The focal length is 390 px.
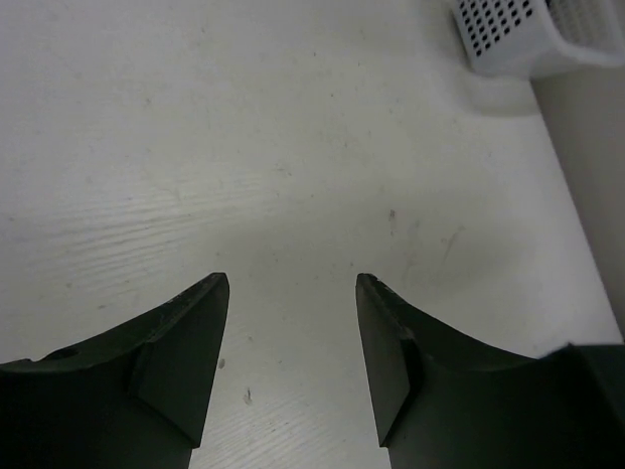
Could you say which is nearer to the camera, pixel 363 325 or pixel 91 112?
pixel 363 325

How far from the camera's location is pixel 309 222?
0.304 meters

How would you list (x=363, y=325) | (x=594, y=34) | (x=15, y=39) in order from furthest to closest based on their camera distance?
(x=594, y=34)
(x=15, y=39)
(x=363, y=325)

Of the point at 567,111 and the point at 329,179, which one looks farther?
the point at 567,111

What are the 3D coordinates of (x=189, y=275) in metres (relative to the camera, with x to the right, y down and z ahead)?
(-0.077, 0.025, 0.243)

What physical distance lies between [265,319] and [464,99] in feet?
1.219

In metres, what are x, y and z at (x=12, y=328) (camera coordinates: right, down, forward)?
(-0.149, 0.047, 0.188)

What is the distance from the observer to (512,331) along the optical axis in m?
0.425

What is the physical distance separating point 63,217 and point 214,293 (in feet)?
0.438

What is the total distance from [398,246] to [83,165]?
25.2cm

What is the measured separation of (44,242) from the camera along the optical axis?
20.3 centimetres

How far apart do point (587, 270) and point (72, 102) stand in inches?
25.19

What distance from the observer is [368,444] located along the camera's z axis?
0.291m

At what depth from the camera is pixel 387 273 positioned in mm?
339

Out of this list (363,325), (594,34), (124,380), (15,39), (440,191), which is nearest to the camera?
(124,380)

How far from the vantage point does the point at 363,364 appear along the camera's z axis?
30.4cm

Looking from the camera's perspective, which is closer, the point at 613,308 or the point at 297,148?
the point at 297,148

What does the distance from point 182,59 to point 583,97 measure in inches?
23.15

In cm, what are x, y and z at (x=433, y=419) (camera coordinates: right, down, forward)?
(1.9, 2.9, 6.2)

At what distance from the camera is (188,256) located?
0.804ft

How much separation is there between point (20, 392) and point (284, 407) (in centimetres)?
23.5

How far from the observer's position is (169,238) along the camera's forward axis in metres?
0.241

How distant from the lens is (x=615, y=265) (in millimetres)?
595
